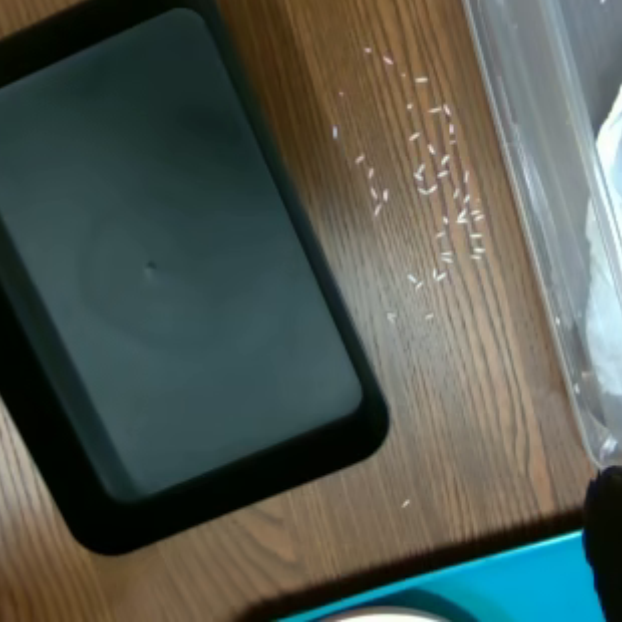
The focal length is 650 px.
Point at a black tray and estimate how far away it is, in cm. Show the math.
Position in the image: (79, 157)
Edges: (26, 31), (231, 509)
Span in the image = sqrt((231 - 26)^2 + (509 - 31)^2) = 520 px
True span: about 28.7 cm
Distance from the camera = focal length * true span / span in the image = 650 * 28.7 / 520 = 35.9 cm
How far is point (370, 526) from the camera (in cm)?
39.5
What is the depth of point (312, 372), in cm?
38.0
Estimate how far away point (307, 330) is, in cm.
37.6
